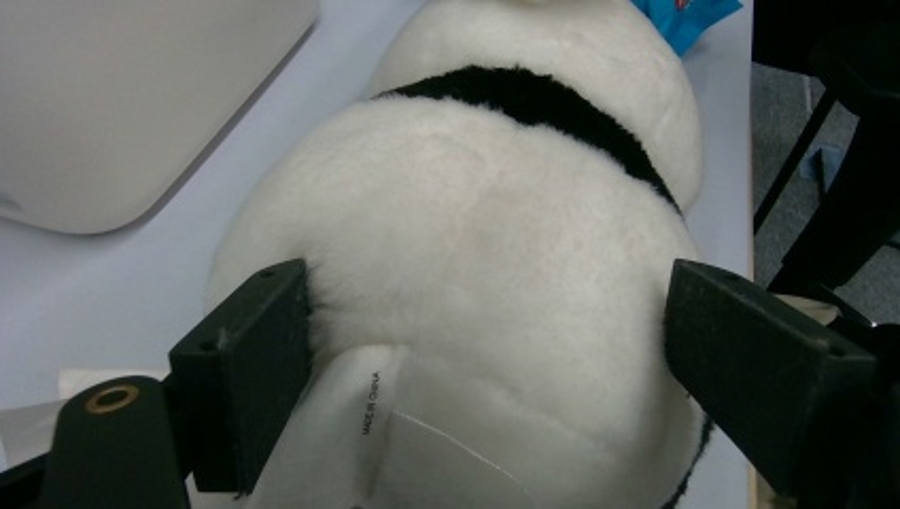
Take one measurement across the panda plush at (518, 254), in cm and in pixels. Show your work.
True size ≈ 12.5 cm
Endpoints: (217, 254), (695, 254)
Size in the image = 695 - 217 = 478 px
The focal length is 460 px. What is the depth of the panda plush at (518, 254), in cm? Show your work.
Distance from the camera = focal length × true size / size in the image = 460 × 12.5 / 478 = 12.0 cm
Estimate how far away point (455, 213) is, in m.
0.100
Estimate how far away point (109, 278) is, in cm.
21.8
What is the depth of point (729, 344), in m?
0.077
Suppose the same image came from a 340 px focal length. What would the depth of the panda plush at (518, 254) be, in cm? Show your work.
Distance from the camera = focal length × true size / size in the image = 340 × 12.5 / 478 = 8.9 cm
